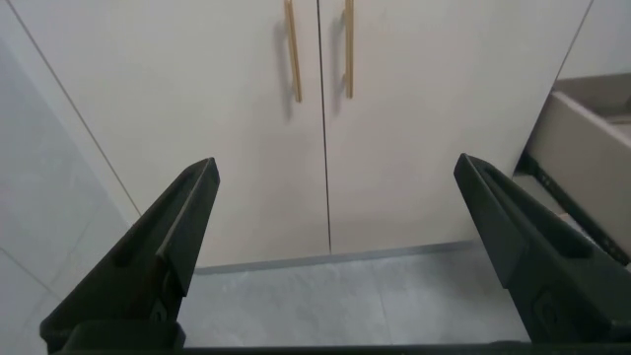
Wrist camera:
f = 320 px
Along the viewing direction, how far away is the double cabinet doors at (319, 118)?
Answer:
54.4 centimeters.
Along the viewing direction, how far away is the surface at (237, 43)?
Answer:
44.5 centimeters.
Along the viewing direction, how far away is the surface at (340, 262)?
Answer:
91.2 centimeters.
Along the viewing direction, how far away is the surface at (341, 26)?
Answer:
44.6 centimeters.
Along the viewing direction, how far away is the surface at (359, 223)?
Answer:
73.9 centimeters.
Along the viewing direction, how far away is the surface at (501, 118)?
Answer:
58.4 centimeters.
